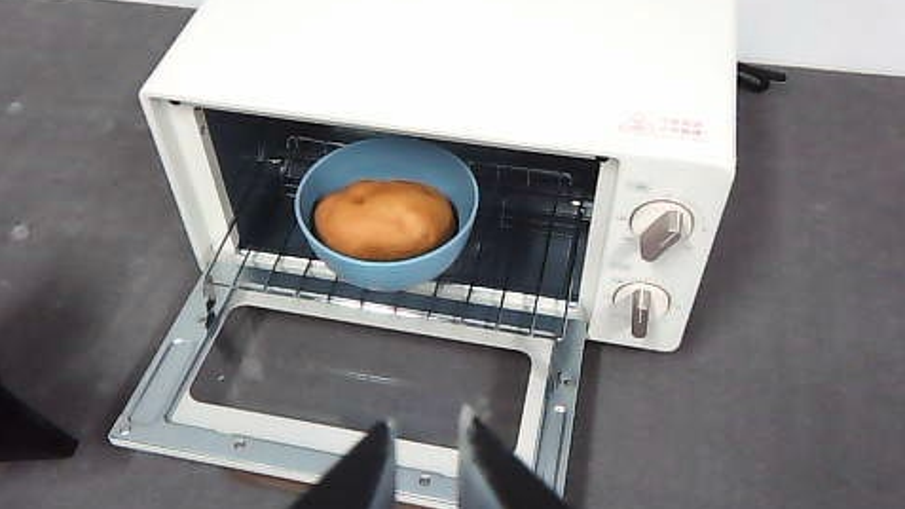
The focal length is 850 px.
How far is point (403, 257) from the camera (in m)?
0.55
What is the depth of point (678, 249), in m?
0.53
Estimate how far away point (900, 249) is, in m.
0.71
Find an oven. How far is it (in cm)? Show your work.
Position in the image: (327, 44)
Endpoints: (178, 202), (706, 255)
Apparent size = sqrt((706 - 178)**2 + (255 - 202)**2) = 531 px
Physical size ~ 35.1 cm
Distance = focal length * physical size / apparent size = 850 * 35.1 / 531 = 56.2 cm
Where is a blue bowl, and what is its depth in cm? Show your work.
Position in the image: (376, 158)
Endpoints: (296, 214), (475, 214)
Apparent size = 475 - 296 = 179 px
Physical size ~ 11.7 cm
Distance = focal length * physical size / apparent size = 850 * 11.7 / 179 = 55.6 cm
